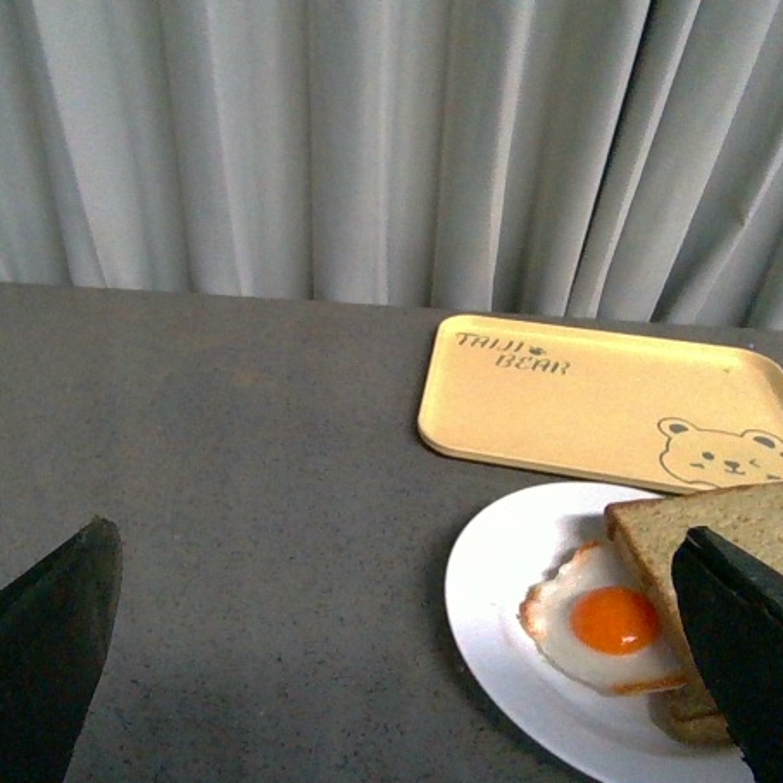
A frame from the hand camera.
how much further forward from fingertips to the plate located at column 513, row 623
~18.9 cm
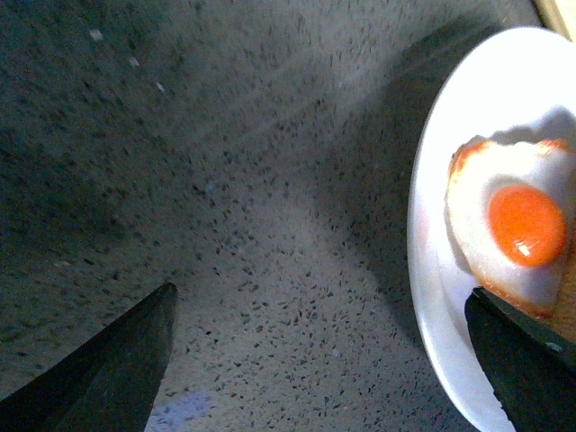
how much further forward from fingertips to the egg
~6.9 cm
